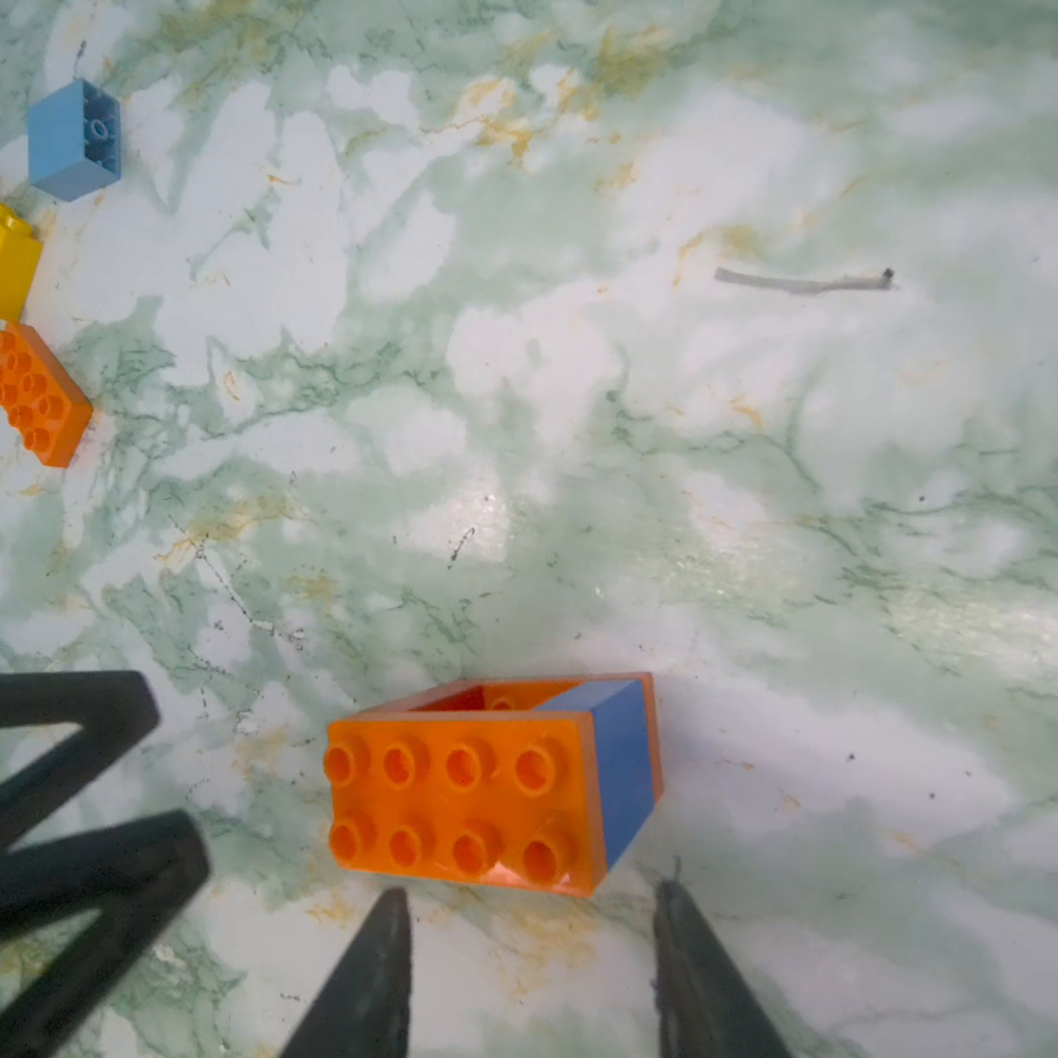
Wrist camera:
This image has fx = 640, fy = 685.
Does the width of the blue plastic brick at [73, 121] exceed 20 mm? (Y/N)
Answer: Y
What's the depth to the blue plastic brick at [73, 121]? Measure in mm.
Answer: 253
